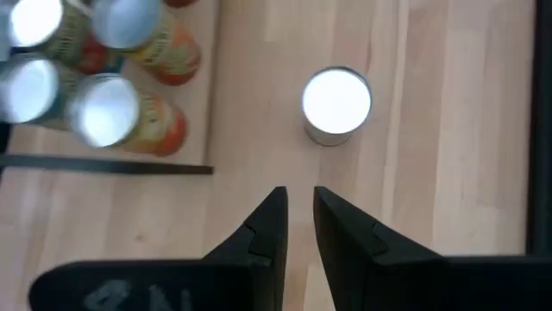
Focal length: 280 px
Input: What two moves in the plane at right angles to the fingers would put the TCP in line with the silver-topped can at (39, 82)? Tell me briefly.
Output: Adjust 9 inches to the left and 1 inch up.
Input: Need depth of the silver-topped can at (39, 82) from the camera. Tell me briefly.
Output: 10 inches.
